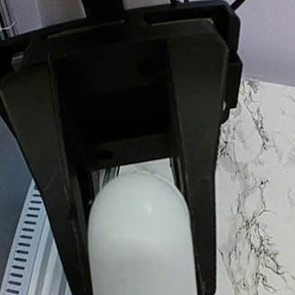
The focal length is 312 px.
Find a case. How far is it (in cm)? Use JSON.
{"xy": [142, 275], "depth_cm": 6.3}
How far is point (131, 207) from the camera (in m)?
0.07
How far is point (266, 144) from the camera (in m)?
0.49
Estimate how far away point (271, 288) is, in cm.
36.2
